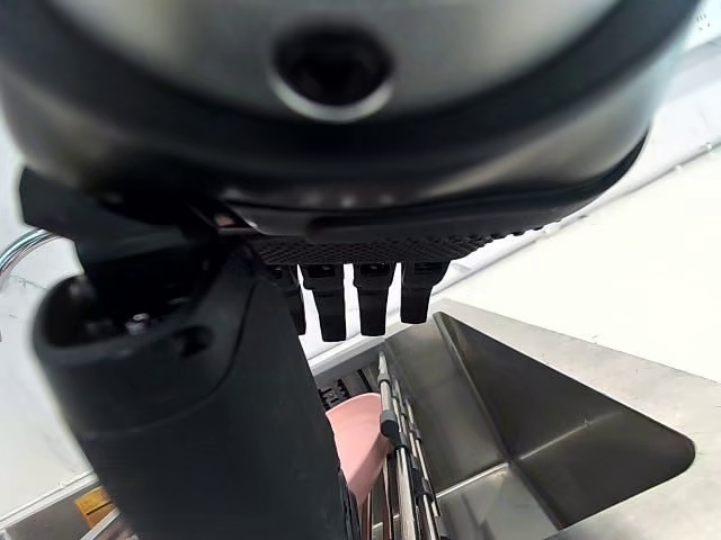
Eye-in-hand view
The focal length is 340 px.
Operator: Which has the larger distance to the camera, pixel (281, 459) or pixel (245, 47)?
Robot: pixel (281, 459)
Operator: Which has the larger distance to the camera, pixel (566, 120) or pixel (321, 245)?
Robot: pixel (321, 245)
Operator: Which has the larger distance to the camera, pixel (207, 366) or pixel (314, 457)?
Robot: pixel (314, 457)
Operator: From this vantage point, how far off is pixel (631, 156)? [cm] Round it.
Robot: 6 centimetres
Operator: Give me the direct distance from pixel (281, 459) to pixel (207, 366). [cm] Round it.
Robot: 3 centimetres
